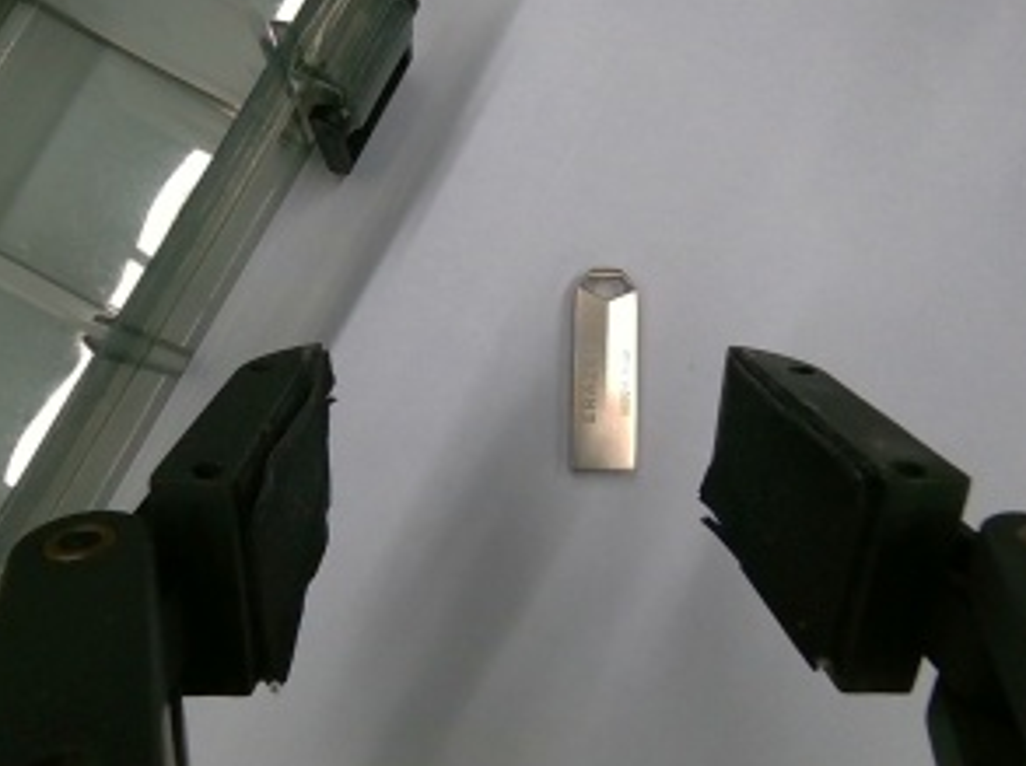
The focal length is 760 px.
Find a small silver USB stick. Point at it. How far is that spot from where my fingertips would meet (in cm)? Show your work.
Where the fingertips would meet: at (544, 419), depth ≈ 11.2 cm
Small silver USB stick: at (607, 376), depth ≈ 14.8 cm
Ahead = object depth − fingertip depth = 14.8 − 11.2 = 3.6 cm
Right of the fingertips ≈ 1.6 cm
Down from the fingertips ≈ -0.8 cm
Distance = √(ahead² + right² + down²) = √(3.6² + 1.6² + (-0.8)²) = 4.0 cm
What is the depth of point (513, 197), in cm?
15.0
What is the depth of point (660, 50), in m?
0.153
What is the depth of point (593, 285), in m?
0.149
